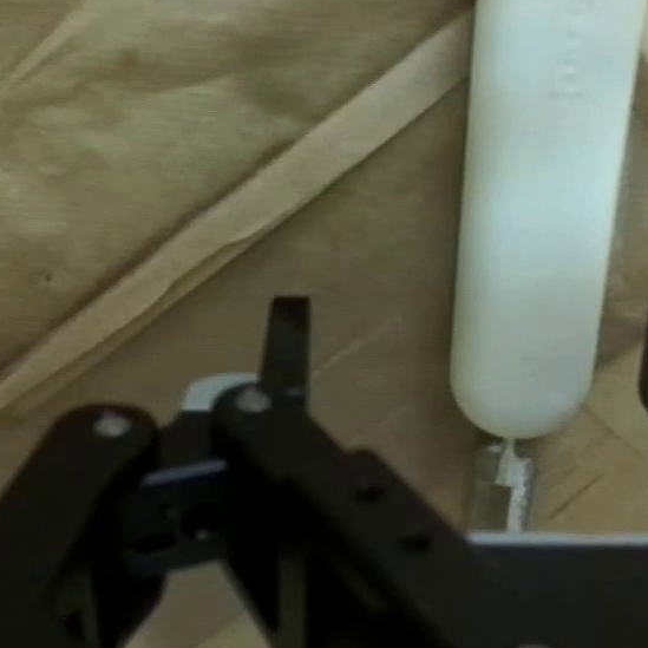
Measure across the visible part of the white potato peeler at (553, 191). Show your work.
True size: about 2.9 cm
Opposite edges: (462, 184), (619, 197)
Apparent size = sqrt((619 - 462)^2 + (197 - 184)^2) = 158 px
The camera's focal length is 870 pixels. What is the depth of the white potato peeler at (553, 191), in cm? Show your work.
Depth = focal length * true size / apparent size = 870 * 2.9 / 158 = 16.0 cm
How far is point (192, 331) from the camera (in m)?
0.18
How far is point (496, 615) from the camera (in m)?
0.07
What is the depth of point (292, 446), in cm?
10.9
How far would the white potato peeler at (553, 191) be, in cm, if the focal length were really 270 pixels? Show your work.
Depth = focal length * true size / apparent size = 270 * 2.9 / 158 = 5.0 cm
